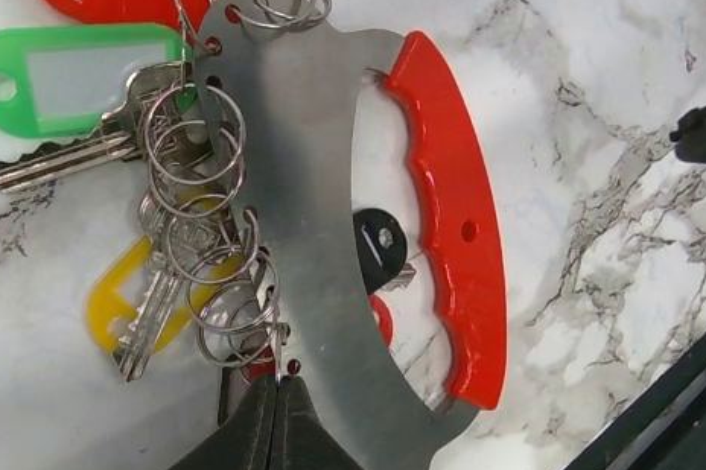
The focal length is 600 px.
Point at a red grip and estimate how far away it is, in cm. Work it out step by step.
Position in the image: (461, 239)
Edges: (415, 32), (493, 407)
Apparent size = √((493 - 415)² + (407 - 32)²) = 383 px
True size ≈ 11.7 cm
Depth = focal length · true size / apparent size = 600 · 11.7 / 383 = 18.3 cm
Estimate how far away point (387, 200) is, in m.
0.176
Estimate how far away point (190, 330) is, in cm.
15.4
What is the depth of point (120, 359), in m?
0.146
